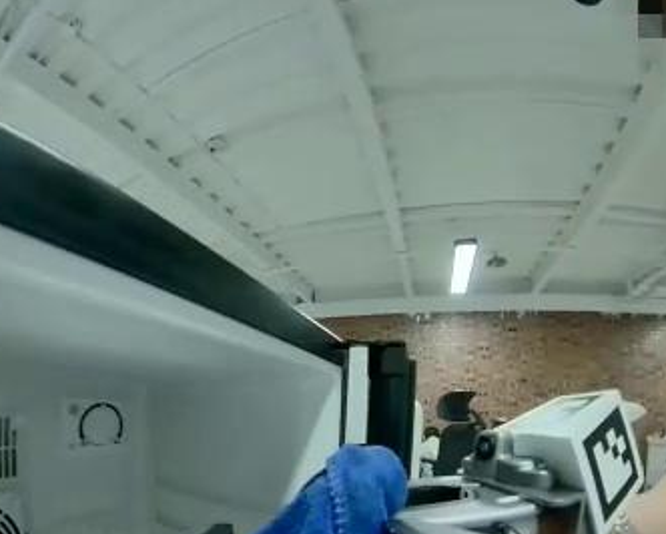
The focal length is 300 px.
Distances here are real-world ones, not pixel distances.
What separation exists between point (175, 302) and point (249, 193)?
2.791 metres

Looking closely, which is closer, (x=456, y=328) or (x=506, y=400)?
(x=506, y=400)

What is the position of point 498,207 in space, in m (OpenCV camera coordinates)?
(1.437, -0.579, 2.642)

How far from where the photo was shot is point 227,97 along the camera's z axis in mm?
1835

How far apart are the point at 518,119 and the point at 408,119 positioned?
69.7cm

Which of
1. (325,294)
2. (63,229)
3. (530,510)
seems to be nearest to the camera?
(63,229)

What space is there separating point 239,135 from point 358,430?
2287 millimetres

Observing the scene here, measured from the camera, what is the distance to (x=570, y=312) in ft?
11.144

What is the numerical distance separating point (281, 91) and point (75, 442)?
6.736 ft

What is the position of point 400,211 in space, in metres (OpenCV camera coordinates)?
(0.603, -0.510, 2.851)

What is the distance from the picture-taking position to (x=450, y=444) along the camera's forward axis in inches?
49.90

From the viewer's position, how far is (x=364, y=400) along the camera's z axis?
0.216 meters

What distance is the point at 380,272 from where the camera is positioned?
3.887 meters

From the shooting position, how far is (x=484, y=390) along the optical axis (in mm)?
3259

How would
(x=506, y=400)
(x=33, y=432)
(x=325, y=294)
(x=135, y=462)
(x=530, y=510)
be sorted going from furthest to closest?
(x=325, y=294) > (x=506, y=400) > (x=135, y=462) > (x=33, y=432) > (x=530, y=510)

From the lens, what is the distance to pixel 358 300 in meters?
4.291

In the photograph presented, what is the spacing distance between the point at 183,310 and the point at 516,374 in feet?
13.324

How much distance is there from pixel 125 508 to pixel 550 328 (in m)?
4.352

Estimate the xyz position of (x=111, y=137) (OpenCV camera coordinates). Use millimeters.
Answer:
(-1410, -963, 1782)

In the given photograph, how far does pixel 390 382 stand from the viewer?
0.217 meters

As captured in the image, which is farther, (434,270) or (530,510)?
(434,270)

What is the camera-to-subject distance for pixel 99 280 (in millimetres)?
59

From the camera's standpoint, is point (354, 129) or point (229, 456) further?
point (354, 129)
